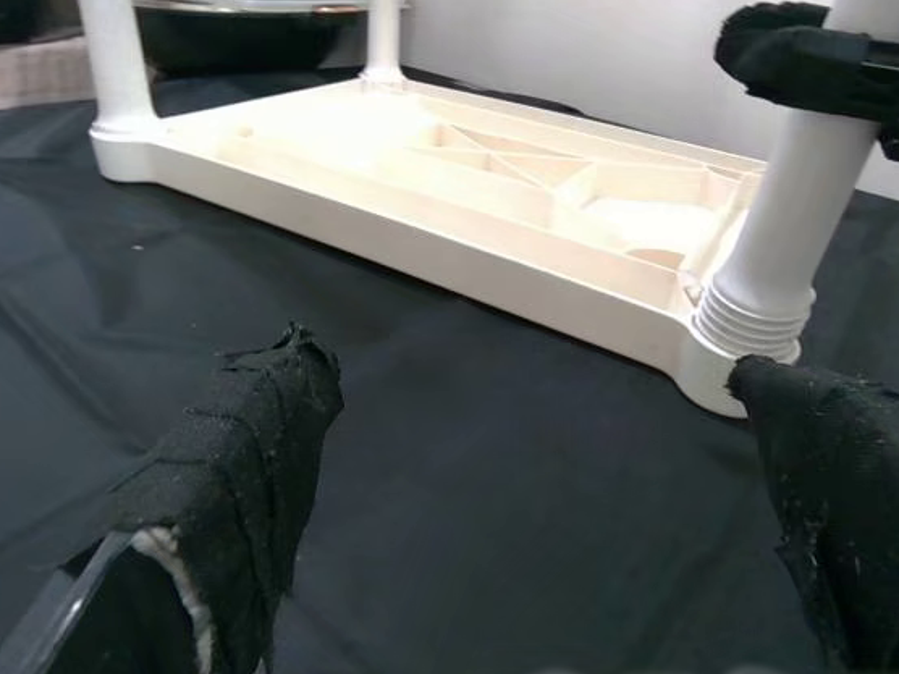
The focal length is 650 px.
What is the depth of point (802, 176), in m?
0.27
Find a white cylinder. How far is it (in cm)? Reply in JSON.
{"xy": [125, 112], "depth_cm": 49.7}
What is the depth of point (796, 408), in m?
0.09
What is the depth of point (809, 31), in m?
0.23
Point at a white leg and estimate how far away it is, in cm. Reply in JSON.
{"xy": [754, 311], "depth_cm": 30.0}
